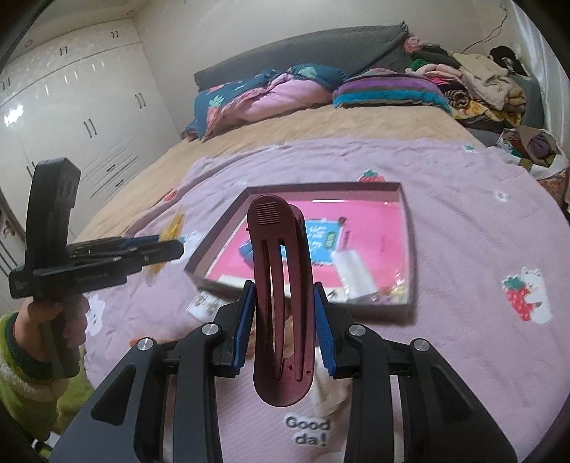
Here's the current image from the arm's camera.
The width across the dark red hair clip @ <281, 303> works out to 2.9 cm.
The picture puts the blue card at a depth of 32.0 cm.
